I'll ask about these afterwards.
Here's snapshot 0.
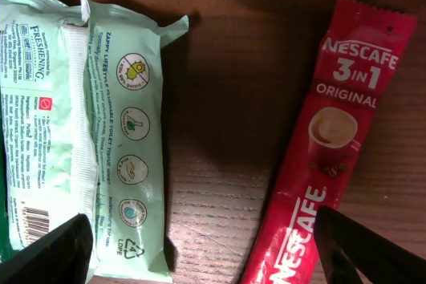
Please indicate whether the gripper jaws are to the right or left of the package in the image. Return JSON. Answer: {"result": "left"}
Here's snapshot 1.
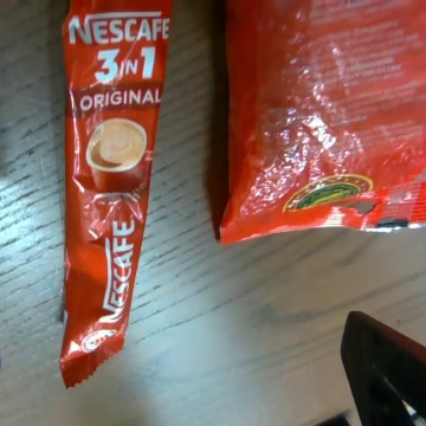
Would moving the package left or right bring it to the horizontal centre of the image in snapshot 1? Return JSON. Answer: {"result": "left"}
